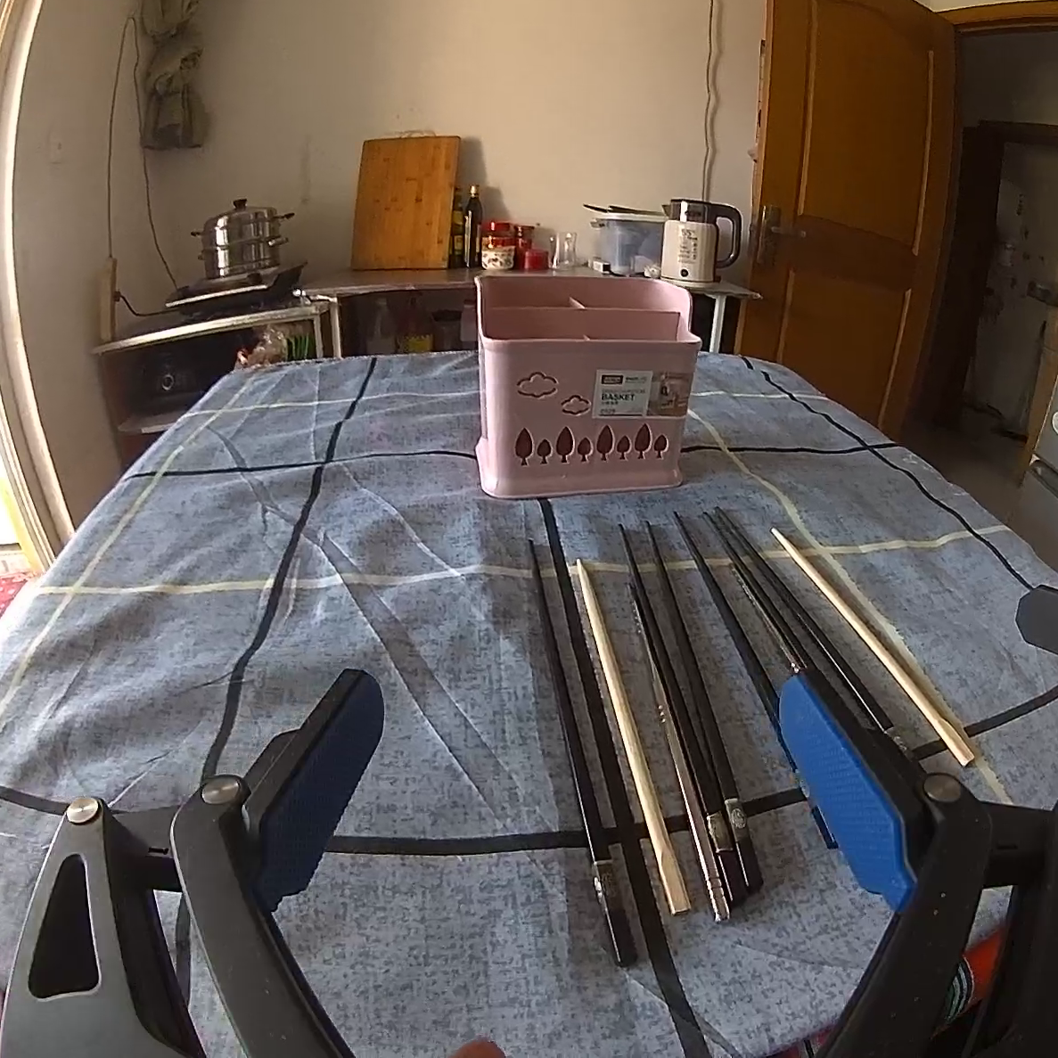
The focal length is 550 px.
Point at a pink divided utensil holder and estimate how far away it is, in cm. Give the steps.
Pixel: (587, 364)
Endpoints: (480, 385), (691, 385)
Apparent size = 691 − 480 = 211 px
Physical size ≈ 14.2 cm
Distance from the camera = focal length × physical size / apparent size = 550 × 14.2 / 211 = 37.0 cm
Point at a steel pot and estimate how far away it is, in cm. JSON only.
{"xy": [241, 242], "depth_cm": 111.0}
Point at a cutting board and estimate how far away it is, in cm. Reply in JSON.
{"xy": [404, 175], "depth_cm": 135.1}
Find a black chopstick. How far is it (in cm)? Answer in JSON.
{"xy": [602, 866], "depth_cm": 16.1}
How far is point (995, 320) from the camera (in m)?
2.59
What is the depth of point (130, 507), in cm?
32.1
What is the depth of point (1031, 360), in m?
2.79
